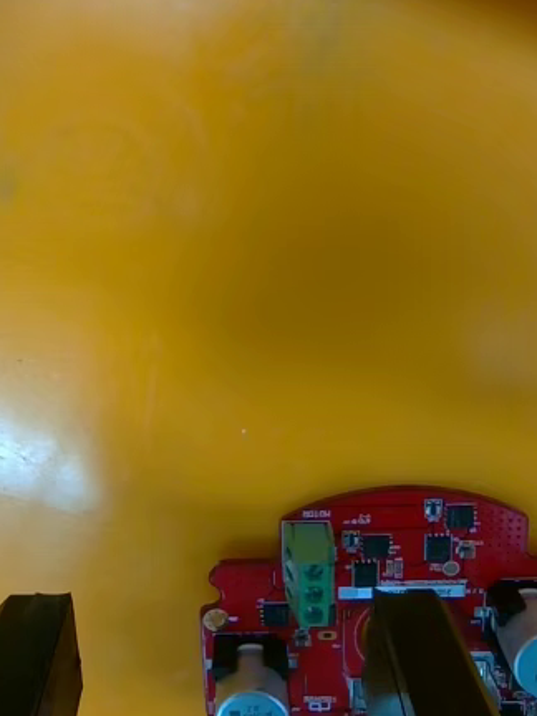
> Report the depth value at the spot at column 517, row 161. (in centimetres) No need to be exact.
It's 12 cm away.
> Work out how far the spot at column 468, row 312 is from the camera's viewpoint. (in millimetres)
About 128 mm.
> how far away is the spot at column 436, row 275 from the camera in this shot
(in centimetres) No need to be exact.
About 12 cm.
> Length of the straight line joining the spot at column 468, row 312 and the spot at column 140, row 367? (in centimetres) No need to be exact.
I'd say 7 cm.
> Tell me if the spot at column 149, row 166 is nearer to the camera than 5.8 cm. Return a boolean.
False
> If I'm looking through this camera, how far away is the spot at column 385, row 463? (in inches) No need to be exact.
Maybe 6 in.
